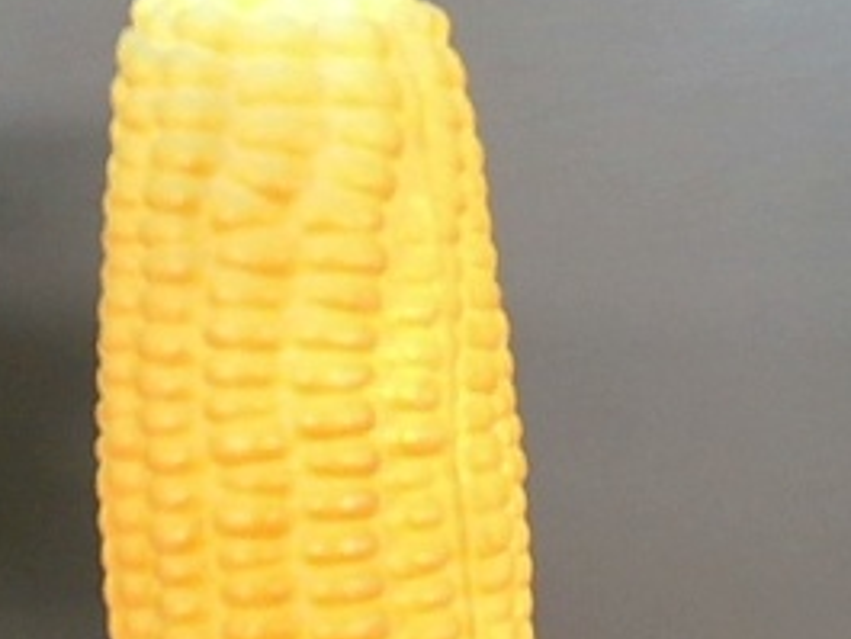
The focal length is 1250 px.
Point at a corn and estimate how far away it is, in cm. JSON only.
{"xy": [309, 425], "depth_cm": 11.6}
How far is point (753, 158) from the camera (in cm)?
38.4
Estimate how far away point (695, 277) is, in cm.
39.4
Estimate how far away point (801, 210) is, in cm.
38.8
